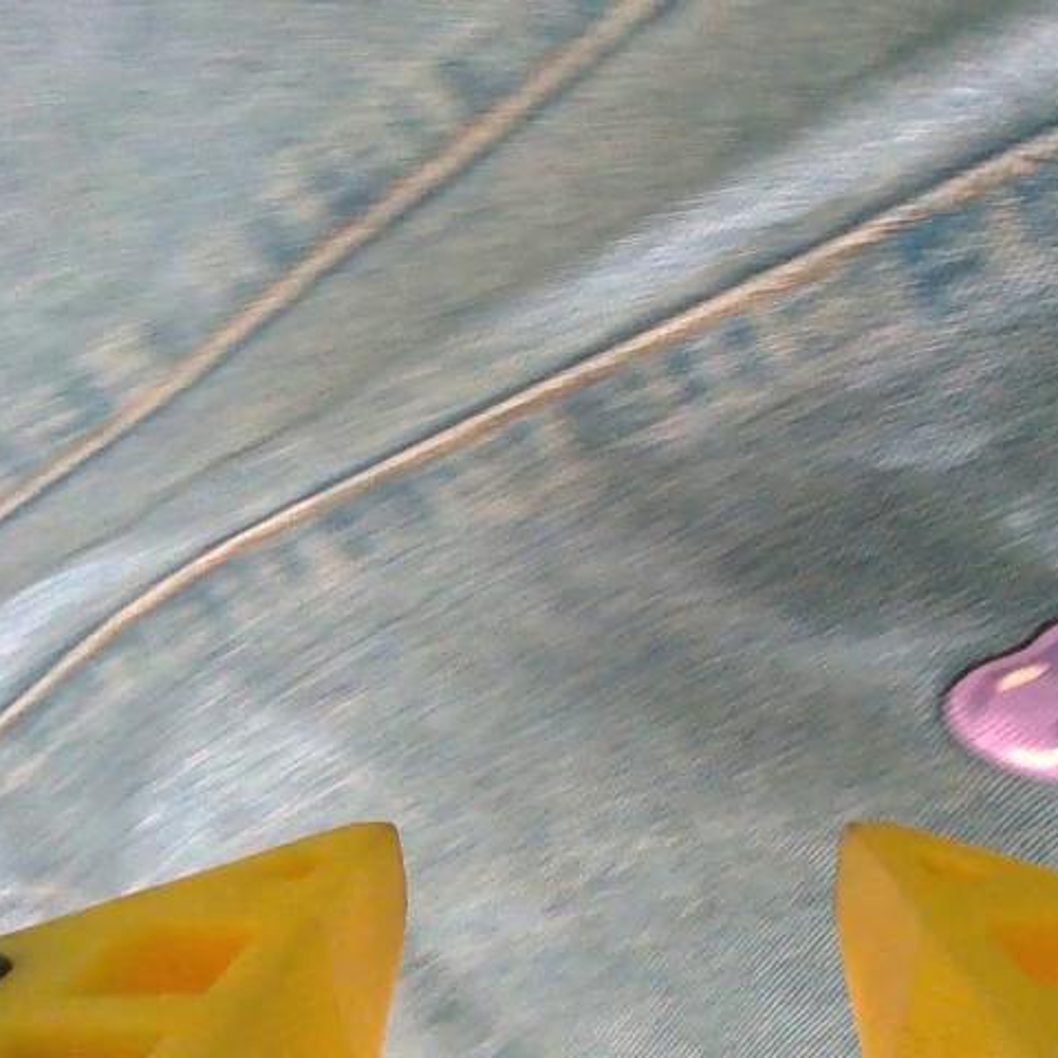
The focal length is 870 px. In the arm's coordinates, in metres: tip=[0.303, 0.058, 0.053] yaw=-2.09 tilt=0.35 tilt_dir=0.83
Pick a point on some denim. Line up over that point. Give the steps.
Denim: pixel (851, 342)
Where the gripper would land: (715, 669)
Offset right in the picture ≈ 0.015 m
Offset up in the picture ≈ 0.050 m
Picture right, in the arm's axes = (cos(yaw), sin(yaw)) = (cos(-2.09), sin(-2.09)) = (-0.496, -0.868)
Picture up, in the arm's axes = (-sin(yaw), cos(yaw)) = (0.868, -0.496)
Move = offset right × picture right + offset up × picture up = 0.015 × (-0.496, -0.868) + 0.050 × (0.868, -0.496) = (0.036, -0.038) m
Goal = tip + move = (0.303, 0.058) + (0.036, -0.038) = (0.339, 0.020) m
Distance to move = √(0.036² + (-0.038)²) = 0.052 m
Lined up before the move (within 0.02 m)? 0.052 ≥ 0.02, so no
